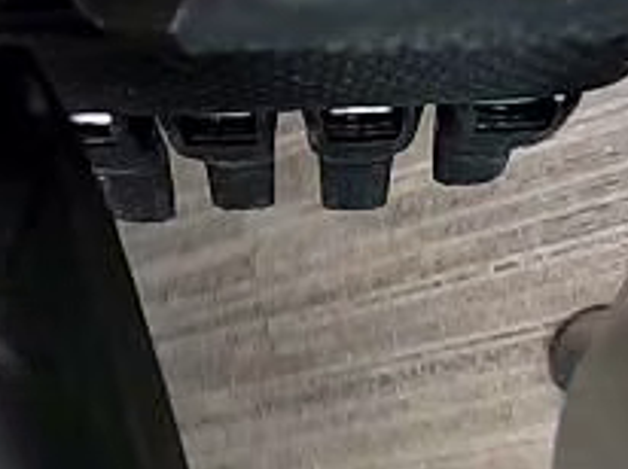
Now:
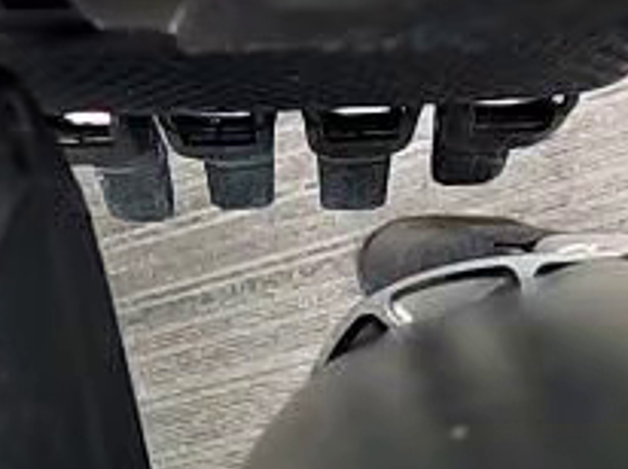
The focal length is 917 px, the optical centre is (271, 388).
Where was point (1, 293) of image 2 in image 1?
on the gripper
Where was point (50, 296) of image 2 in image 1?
on the gripper
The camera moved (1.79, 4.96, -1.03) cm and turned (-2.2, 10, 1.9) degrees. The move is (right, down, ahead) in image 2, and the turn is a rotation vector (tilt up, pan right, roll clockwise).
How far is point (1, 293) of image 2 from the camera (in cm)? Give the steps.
In image 1: it moves with the camera, so can't triangulate
Depth ≈ 5.7 cm
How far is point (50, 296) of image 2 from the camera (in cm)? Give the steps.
In image 1: it moves with the camera, so can't triangulate
Depth ≈ 6.2 cm
